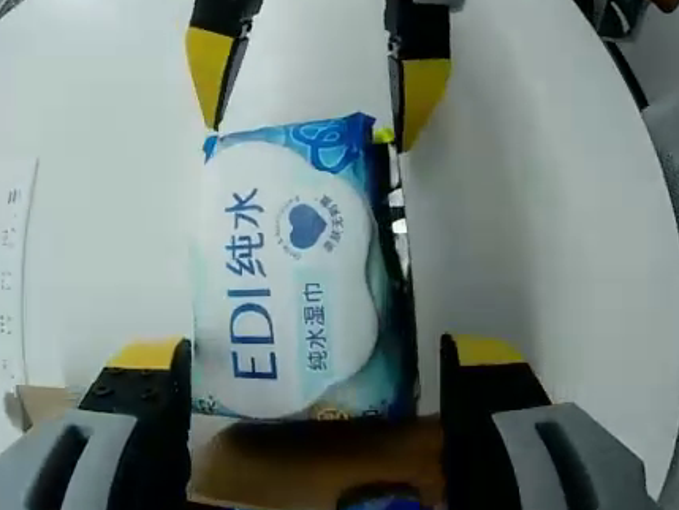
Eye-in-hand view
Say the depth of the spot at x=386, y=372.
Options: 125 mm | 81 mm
125 mm
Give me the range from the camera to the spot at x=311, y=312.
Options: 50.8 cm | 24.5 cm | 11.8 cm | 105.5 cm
11.8 cm
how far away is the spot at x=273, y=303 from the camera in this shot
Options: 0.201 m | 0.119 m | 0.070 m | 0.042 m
0.119 m
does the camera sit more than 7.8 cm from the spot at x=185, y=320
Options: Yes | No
Yes
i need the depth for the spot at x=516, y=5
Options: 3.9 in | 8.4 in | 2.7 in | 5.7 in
8.4 in
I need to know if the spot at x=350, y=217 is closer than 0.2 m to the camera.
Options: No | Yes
Yes
